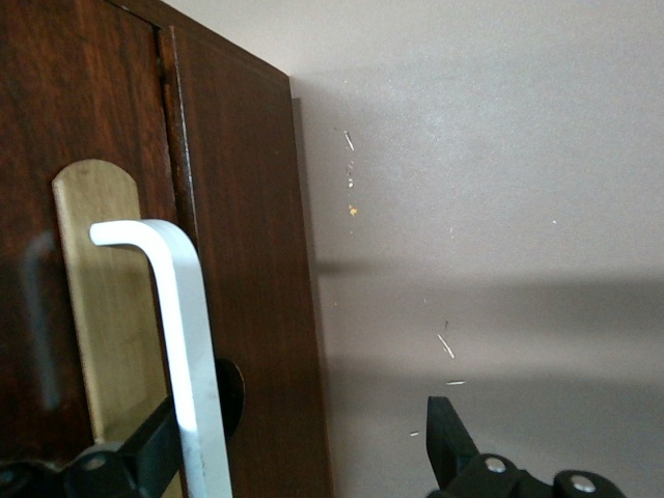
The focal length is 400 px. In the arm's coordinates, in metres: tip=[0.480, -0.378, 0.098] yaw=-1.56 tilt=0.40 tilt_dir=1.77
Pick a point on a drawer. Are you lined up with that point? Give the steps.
Drawer: pixel (31, 156)
Spot straight below the gripper: (382, 323)
Error right in the image: about -0.056 m
Error up in the image: about 0.099 m
Image right, in the arm's axes = (cos(yaw), sin(yaw)) = (cos(-1.56), sin(-1.56)) = (0.011, -1.000)
Image up, in the arm's axes = (-sin(yaw), cos(yaw)) = (1.000, 0.011)
Move = error right * image right + error up * image up = -0.056 * (0.011, -1.000) + 0.099 * (1.000, 0.011) = (0.098, 0.057) m
Target = tip + move = (0.480, -0.378) + (0.098, 0.057) = (0.578, -0.321) m
Distance to move = sqrt(0.098^2 + 0.057^2) = 0.113 m
Lined up (within 0.02 m)? 0.113 >= 0.02, so no
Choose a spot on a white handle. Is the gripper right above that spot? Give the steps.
White handle: pixel (188, 343)
Spot straight below the gripper: (382, 323)
Error right in the image: about -0.018 m
Error up in the image: about 0.041 m (measured parallel to the ground, though from here the point appears below the landing spot)
Image right, in the arm's axes = (cos(yaw), sin(yaw)) = (cos(-1.56), sin(-1.56)) = (0.011, -1.000)
Image up, in the arm's axes = (-sin(yaw), cos(yaw)) = (1.000, 0.011)
Move = error right * image right + error up * image up = -0.018 * (0.011, -1.000) + 0.041 * (1.000, 0.011) = (0.041, 0.018) m
Target = tip + move = (0.480, -0.378) + (0.041, 0.018) = (0.521, -0.360) m
Distance to move = sqrt(0.041^2 + 0.018^2) = 0.045 m
Lined up (within 0.02 m)? 0.045 >= 0.02, so no
